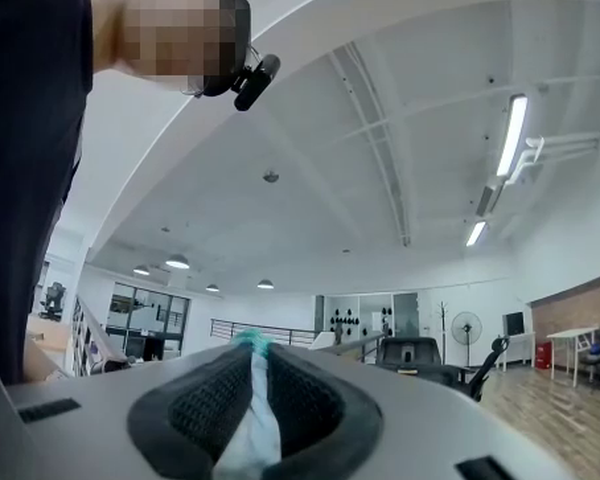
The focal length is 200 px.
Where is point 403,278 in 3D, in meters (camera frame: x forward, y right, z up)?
(5.238, 2.856, -1.017)

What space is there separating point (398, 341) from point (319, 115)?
8.206 ft

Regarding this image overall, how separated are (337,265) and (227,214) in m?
3.55

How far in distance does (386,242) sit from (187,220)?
5.20m

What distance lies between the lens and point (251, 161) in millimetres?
2953

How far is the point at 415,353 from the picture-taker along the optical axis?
0.86 meters

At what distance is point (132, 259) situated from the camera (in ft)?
16.70

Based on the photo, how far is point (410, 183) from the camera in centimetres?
318.0

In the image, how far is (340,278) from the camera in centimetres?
592.7

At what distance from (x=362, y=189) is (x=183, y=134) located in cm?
313.8

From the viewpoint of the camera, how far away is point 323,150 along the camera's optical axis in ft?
9.20

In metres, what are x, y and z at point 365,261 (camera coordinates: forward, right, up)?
(5.806, 1.923, -0.608)

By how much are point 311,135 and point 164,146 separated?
80.09 inches

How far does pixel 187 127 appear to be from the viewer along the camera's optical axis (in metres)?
0.95

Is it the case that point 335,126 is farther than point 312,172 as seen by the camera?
No

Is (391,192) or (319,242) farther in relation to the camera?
(319,242)

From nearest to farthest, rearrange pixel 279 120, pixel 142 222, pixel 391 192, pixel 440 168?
pixel 279 120, pixel 440 168, pixel 391 192, pixel 142 222

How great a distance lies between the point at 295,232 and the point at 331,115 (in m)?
2.95

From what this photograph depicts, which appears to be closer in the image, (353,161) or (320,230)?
(353,161)

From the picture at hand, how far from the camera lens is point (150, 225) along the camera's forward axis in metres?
4.36

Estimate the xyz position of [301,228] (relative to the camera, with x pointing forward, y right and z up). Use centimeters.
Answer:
(471.4, 5.0, 28.0)

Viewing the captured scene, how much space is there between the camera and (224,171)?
3.08 metres

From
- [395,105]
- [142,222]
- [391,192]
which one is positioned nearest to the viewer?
[395,105]
